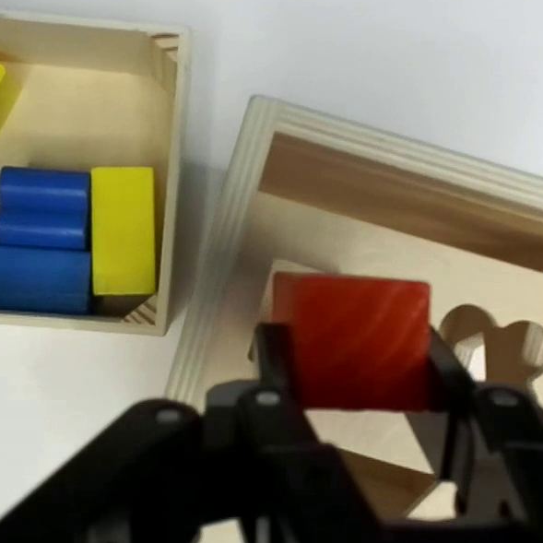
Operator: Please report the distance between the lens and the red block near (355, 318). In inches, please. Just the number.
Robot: 6.0
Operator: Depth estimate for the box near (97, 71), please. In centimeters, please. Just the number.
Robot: 34.3
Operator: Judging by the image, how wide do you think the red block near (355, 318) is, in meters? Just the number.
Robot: 0.030
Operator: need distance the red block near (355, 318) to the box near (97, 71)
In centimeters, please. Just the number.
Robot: 24.2
